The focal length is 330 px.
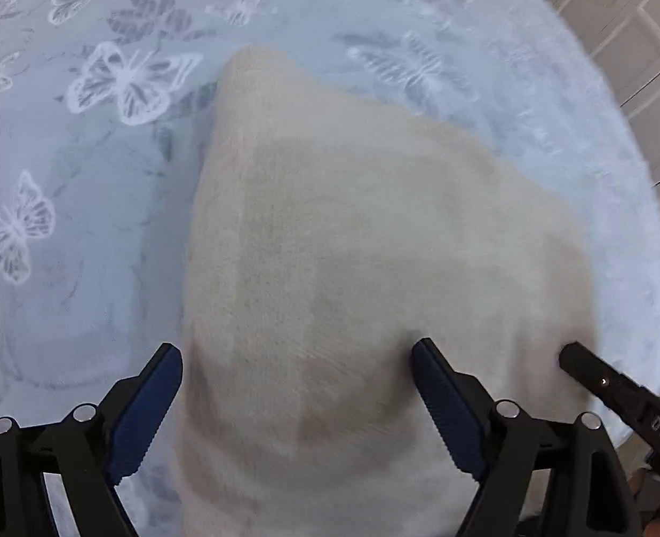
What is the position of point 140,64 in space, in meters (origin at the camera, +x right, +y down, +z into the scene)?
(-0.154, -0.170, 0.201)

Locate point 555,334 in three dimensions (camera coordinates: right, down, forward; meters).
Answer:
(0.143, 0.042, 0.170)

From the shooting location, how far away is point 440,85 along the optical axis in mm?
283

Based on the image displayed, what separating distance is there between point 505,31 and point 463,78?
0.930ft

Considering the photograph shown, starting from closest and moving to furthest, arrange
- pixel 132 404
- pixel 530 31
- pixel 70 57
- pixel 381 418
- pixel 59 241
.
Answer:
pixel 132 404 → pixel 381 418 → pixel 59 241 → pixel 70 57 → pixel 530 31

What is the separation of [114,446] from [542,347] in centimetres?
20.9

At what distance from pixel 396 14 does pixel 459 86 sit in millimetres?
130

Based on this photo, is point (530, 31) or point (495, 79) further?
point (530, 31)

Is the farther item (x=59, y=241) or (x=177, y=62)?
(x=177, y=62)

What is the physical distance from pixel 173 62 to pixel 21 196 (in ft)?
0.530

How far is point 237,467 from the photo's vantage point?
4.37 inches

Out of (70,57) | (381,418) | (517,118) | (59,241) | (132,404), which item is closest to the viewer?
(132,404)

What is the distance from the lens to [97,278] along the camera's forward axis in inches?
6.18

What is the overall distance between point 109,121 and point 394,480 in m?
0.284

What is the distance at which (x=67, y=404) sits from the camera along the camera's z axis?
0.442 ft

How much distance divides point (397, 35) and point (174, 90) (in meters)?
0.249

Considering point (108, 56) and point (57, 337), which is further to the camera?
point (108, 56)

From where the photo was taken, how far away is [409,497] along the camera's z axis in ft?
0.418

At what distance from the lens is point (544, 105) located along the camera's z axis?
0.354 m

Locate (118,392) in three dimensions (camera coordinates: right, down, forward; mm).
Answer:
(-58, 36, 74)

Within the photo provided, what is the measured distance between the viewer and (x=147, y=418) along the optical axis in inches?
3.14

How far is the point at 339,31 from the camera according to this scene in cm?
26.8

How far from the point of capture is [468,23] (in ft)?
1.199
